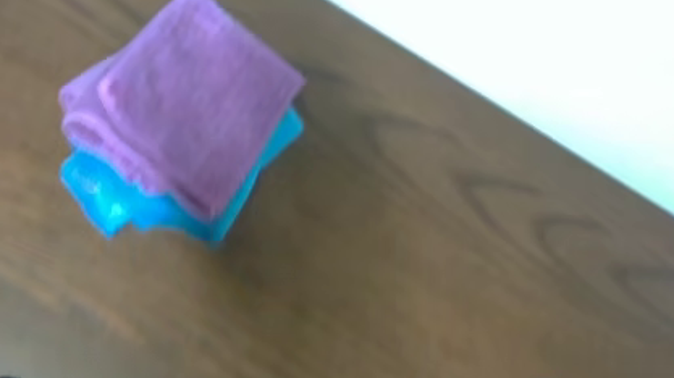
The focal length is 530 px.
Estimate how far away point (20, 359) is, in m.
0.336
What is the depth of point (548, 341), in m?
0.477
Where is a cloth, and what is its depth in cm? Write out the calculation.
Position in the image: (176, 105)
Endpoints: (120, 51), (253, 165)
Size in pixels = sqrt((253 - 120)^2 + (165 - 51)^2) = 175 px
Actual size ≈ 10.8 cm
Distance from the camera = focal length * actual size / size in pixels = 530 * 10.8 / 175 = 32.7 cm
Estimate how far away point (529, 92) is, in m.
0.521
